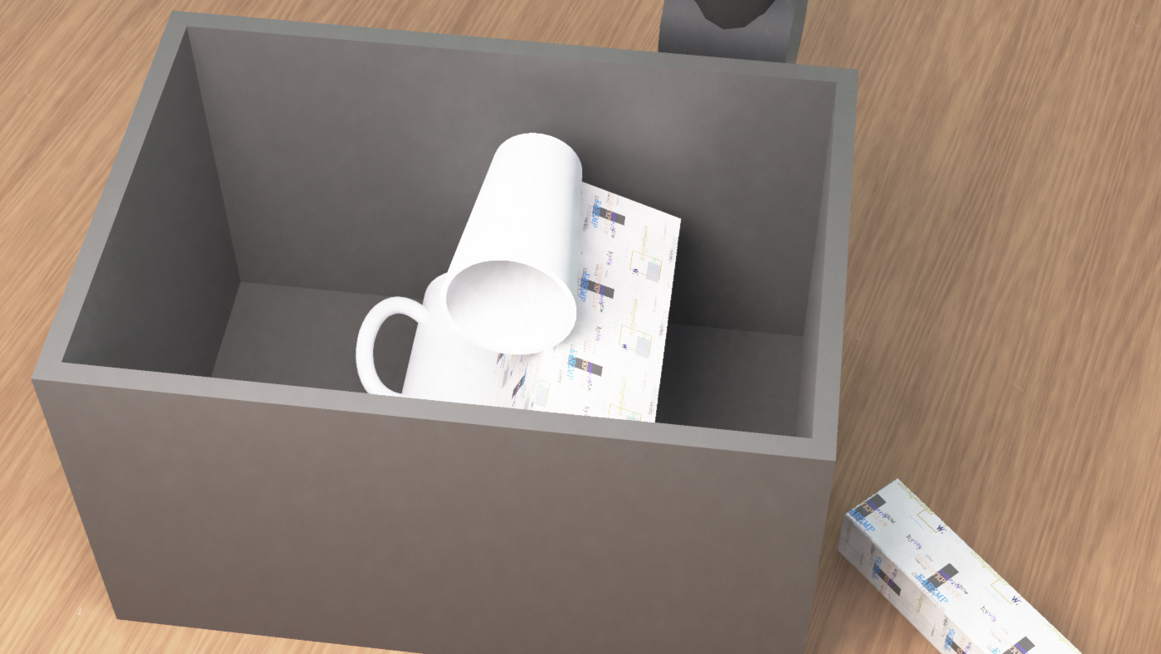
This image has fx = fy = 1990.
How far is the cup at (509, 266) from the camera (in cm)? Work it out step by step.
Real size ≈ 12.1 cm
Opposite edges: (506, 353), (515, 136)
Size in pixels = sqrt((515 - 506)^2 + (353 - 136)^2) = 217 px
Depth = focal length * real size / size in pixels = 1990 * 12.1 / 217 = 111.0 cm
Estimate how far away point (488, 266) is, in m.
1.076
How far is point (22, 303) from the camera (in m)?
1.258
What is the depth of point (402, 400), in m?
0.932
